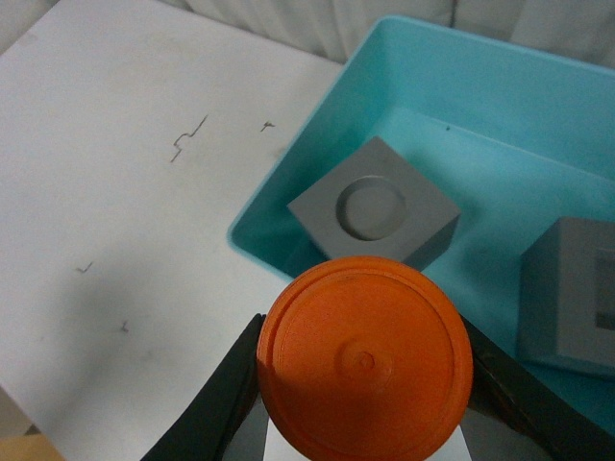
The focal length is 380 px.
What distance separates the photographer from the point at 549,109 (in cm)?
30.6

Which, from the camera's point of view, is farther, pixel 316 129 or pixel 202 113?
pixel 202 113

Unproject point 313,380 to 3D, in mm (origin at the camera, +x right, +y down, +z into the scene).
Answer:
(1, 31, 82)

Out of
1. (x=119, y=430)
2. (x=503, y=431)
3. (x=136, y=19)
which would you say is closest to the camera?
(x=503, y=431)

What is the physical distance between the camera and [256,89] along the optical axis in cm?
45.7

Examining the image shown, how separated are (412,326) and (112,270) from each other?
1.278 feet

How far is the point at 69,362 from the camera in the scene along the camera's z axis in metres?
0.367

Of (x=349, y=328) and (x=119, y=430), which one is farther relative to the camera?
(x=119, y=430)

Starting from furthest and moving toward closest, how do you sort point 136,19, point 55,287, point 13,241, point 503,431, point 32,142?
point 136,19
point 32,142
point 13,241
point 55,287
point 503,431

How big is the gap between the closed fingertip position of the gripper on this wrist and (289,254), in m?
0.254

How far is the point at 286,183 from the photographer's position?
302mm

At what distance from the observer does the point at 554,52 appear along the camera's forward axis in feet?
0.931

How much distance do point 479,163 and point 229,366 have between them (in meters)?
0.349

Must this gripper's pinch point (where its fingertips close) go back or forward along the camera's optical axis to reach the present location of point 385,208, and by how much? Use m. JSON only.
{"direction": "forward", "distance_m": 0.186}

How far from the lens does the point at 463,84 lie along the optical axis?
0.334 metres

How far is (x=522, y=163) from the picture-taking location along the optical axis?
1.157ft

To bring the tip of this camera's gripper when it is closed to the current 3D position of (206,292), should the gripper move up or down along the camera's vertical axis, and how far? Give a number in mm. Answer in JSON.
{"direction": "down", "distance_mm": 33}

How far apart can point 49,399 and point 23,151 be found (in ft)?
1.072

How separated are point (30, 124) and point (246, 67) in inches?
12.19

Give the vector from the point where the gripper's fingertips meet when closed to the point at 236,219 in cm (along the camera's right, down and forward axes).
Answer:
(-5.8, -3.4, 16.9)

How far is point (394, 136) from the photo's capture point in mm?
391

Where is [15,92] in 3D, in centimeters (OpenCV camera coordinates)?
(-42.4, -20.7, 54.9)

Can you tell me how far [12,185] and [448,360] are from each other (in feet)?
1.880

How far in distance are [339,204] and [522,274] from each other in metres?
0.163

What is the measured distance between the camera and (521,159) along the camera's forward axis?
0.354 m

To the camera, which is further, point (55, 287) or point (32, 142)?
point (32, 142)

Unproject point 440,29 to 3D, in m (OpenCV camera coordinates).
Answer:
(0.105, -0.165, 0.303)
